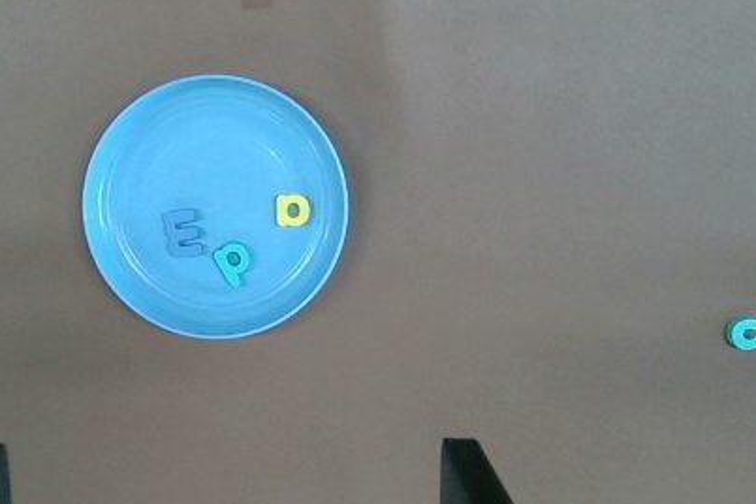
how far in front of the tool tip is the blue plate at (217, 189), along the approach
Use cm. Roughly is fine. 40
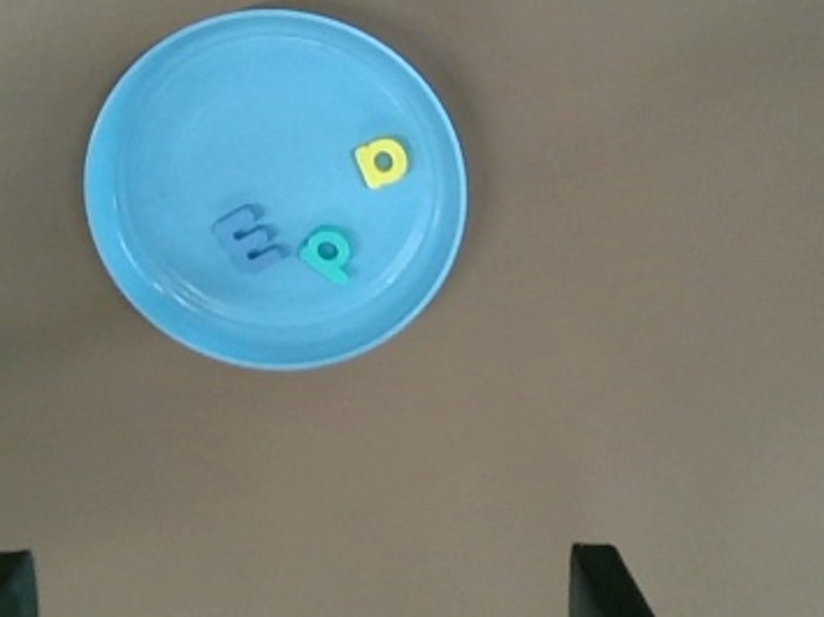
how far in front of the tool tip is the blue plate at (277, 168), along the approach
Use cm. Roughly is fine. 32
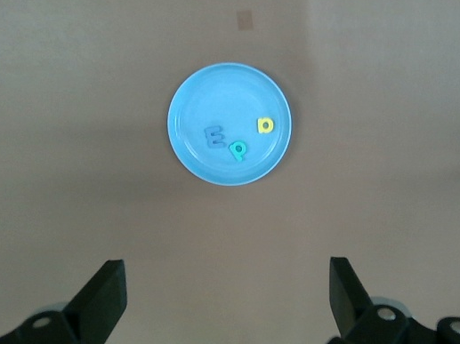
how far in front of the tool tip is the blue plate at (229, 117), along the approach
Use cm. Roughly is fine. 41
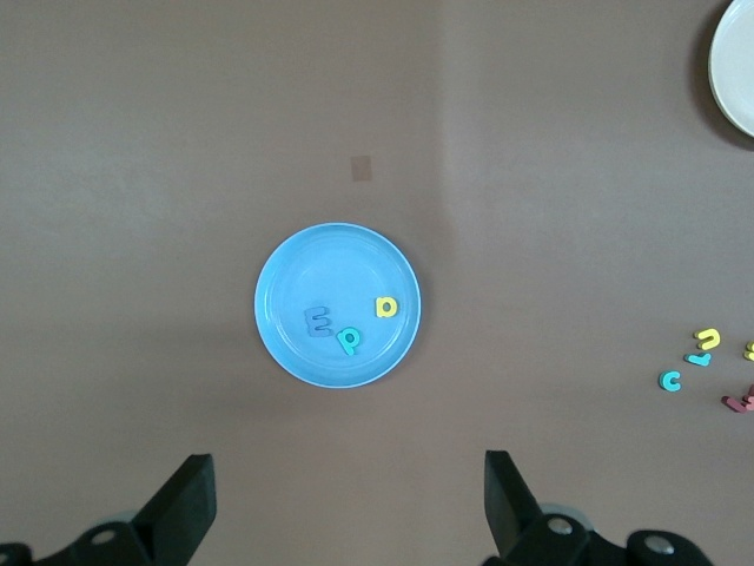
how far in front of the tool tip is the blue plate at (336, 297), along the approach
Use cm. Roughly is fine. 40
